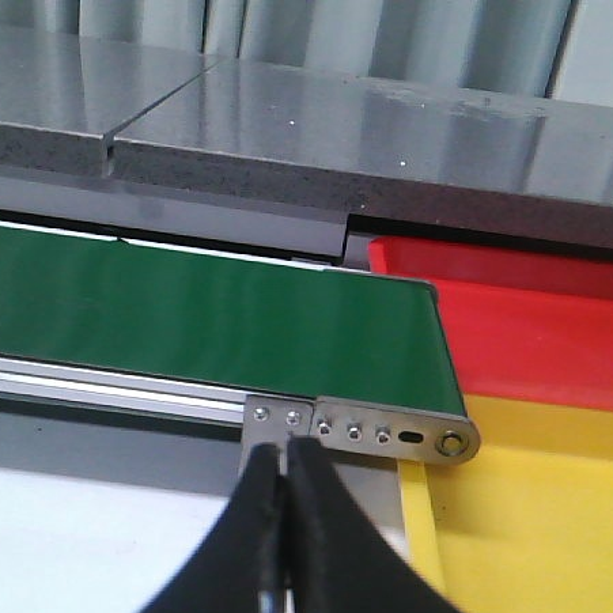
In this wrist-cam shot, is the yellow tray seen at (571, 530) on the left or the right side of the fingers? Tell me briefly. The yellow tray seen at (571, 530)? right.
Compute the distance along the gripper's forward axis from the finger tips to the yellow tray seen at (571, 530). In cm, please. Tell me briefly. 19.7 centimetres or so.
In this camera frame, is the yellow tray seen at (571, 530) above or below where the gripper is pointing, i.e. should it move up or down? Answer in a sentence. Shift down.
